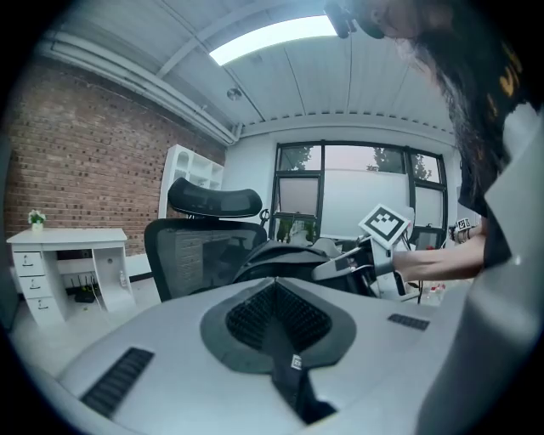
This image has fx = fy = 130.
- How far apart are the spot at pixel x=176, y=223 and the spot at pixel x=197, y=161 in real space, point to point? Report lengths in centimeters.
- About 185.2 cm apart.
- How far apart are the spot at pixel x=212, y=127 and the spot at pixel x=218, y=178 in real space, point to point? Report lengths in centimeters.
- About 92.8 cm apart.
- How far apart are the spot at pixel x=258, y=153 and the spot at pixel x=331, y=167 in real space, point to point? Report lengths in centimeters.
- About 139.8 cm apart.
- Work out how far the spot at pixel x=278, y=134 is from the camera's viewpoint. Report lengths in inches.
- 85.9 in or so.
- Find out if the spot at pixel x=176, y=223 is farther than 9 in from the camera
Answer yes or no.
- yes
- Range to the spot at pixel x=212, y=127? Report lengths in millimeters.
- Maybe 1796 mm.
